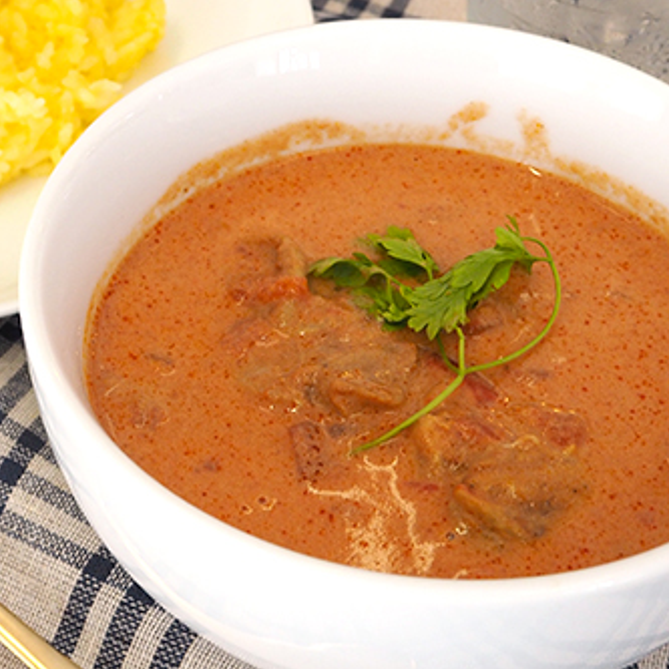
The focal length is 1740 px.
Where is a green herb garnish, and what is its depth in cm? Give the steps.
Pixel: (436, 294)
Endpoints: (310, 274), (561, 288)
Apparent size = √((561 - 310)² + (288 - 274)²) = 251 px
Real size ≈ 4.6 cm
Depth = focal length × real size / apparent size = 1740 × 4.6 / 251 = 31.9 cm
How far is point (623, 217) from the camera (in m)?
0.337
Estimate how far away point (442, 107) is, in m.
0.340
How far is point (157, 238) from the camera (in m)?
0.339
